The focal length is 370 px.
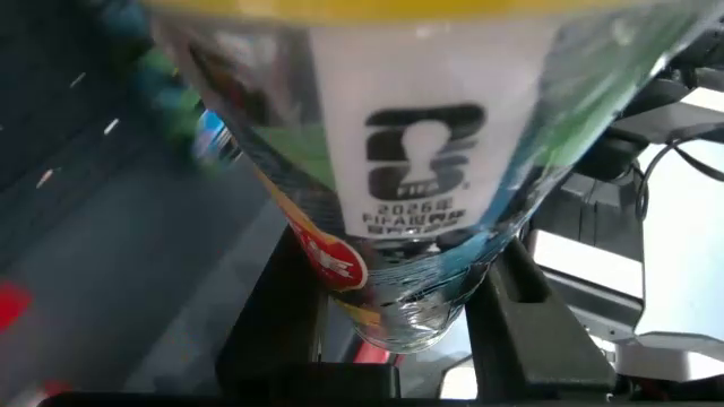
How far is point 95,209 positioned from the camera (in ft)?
1.098

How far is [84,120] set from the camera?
0.319m

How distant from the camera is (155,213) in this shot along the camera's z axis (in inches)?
13.24

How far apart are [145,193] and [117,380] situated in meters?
0.166

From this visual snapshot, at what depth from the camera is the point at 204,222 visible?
33.4cm

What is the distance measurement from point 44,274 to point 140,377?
0.127 m

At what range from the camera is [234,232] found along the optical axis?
0.329 m

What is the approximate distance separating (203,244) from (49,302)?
4.60 inches

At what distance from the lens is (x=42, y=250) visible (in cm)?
30.8

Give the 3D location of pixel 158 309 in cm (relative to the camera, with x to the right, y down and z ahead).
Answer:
(-15.5, 7.8, 28.4)

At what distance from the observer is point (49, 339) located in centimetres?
26.6

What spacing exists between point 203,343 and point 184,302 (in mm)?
38

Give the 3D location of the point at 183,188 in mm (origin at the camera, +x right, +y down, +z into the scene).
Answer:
(-170, -19, 355)

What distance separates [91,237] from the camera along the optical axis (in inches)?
12.51

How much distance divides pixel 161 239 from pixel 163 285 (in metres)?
0.046

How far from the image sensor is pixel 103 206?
1.108 feet

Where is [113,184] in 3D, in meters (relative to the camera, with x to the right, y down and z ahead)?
(-0.236, -0.022, 0.353)

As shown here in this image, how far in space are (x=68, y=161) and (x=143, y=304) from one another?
0.145m
